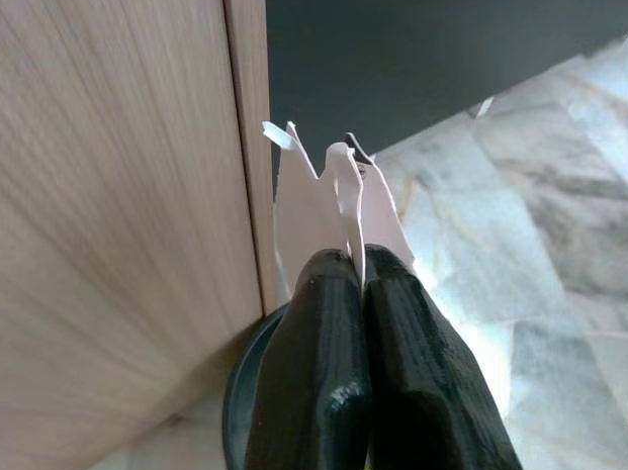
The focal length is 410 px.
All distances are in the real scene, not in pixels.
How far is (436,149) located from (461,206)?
0.173 meters

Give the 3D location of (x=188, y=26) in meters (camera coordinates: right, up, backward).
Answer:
(-0.046, 0.076, -0.148)

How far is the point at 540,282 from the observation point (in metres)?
0.847

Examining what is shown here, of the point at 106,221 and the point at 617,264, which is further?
the point at 617,264

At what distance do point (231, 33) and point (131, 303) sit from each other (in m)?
0.186

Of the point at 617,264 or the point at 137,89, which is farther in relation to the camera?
the point at 617,264

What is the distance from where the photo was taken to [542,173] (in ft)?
3.260

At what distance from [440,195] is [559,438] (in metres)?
0.521

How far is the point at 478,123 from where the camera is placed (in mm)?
1064

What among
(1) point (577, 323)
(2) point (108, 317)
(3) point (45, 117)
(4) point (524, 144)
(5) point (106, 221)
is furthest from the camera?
(4) point (524, 144)

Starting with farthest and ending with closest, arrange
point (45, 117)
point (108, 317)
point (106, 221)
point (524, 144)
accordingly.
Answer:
1. point (524, 144)
2. point (108, 317)
3. point (106, 221)
4. point (45, 117)

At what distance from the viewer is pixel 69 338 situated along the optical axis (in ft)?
0.826

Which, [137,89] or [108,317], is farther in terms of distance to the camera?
[108,317]

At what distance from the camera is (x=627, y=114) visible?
113.2 centimetres

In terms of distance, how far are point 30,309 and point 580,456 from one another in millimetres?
842

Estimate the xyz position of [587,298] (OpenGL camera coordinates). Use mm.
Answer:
(567, -132, -836)

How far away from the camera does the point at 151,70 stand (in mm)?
151

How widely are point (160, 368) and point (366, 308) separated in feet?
1.276

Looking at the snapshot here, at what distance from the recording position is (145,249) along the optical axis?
0.229 meters

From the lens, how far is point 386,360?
0.061m

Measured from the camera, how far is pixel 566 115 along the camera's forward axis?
1.110 meters

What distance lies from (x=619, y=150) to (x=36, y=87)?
4.256ft

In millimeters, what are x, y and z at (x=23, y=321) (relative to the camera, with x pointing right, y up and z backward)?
(-153, -46, -214)
